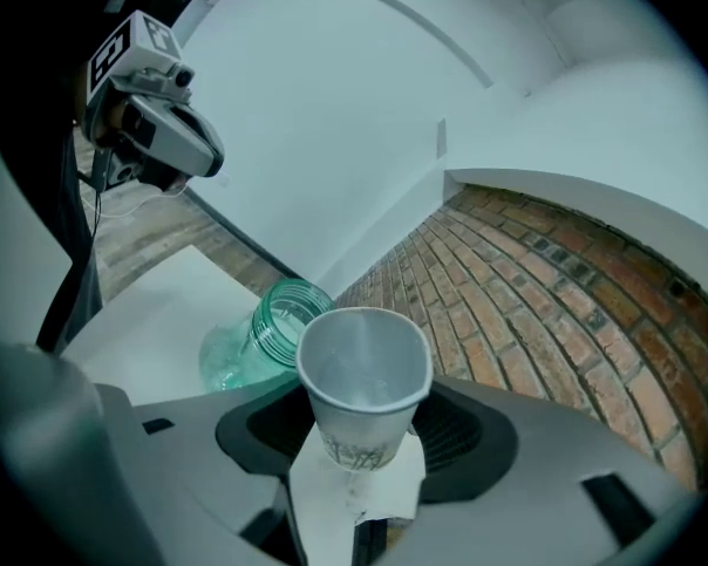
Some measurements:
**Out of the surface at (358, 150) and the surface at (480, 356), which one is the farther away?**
The more distant is the surface at (358, 150).

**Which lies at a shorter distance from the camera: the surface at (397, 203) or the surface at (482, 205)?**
The surface at (482, 205), it seems.

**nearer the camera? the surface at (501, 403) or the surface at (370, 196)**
That's the surface at (501, 403).

